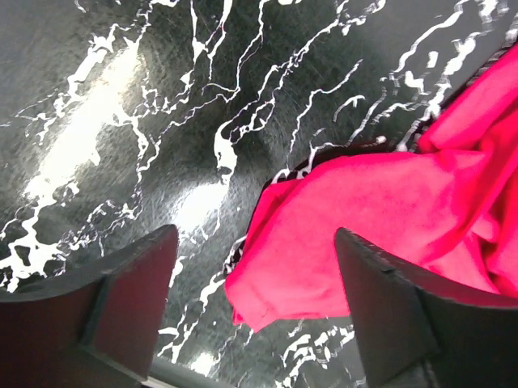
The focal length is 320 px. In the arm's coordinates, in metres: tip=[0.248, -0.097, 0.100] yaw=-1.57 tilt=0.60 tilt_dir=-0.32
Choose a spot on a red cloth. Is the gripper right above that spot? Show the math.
Red cloth: at (438, 208)
Spot straight below the gripper: (231, 186)
Offset right in the picture ~ 0.149 m
Offset up in the picture ~ -0.012 m
Picture right, in the arm's axes = (cos(yaw), sin(yaw)) = (cos(-1.57), sin(-1.57)) = (0.001, -1.000)
Picture up, in the arm's axes = (-sin(yaw), cos(yaw)) = (1.000, 0.001)
Move = offset right * picture right + offset up * picture up = 0.149 * (0.001, -1.000) + (-0.012) * (1.000, 0.001) = (-0.012, -0.149) m
Goal = tip + move = (0.248, -0.097) + (-0.012, -0.149) = (0.236, -0.246) m
Length of the move = sqrt((-0.012)**2 + (-0.149)**2) = 0.149 m
Lined up (within 0.02 m)? 0.149 >= 0.02, so no
